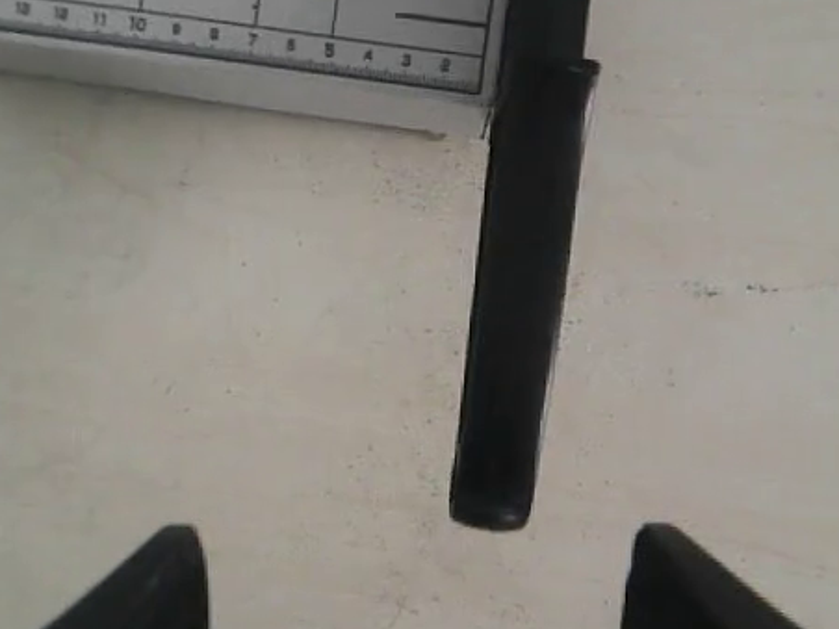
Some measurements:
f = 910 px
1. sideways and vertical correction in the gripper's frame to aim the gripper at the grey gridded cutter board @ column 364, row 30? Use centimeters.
left: 1.3 cm, up: 6.5 cm
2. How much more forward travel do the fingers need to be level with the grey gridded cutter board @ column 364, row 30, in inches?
5.8 in
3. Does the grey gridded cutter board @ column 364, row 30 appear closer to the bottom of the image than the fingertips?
no
